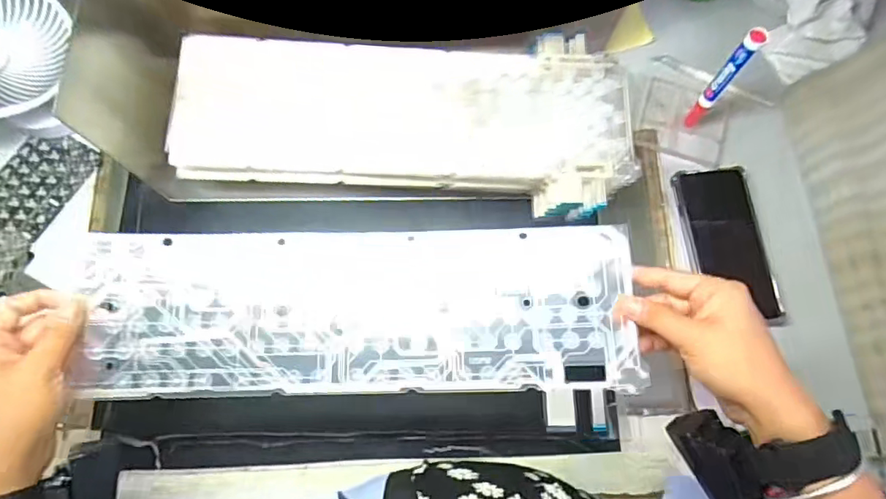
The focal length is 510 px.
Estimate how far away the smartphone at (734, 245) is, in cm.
53.5
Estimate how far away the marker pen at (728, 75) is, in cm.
50.5
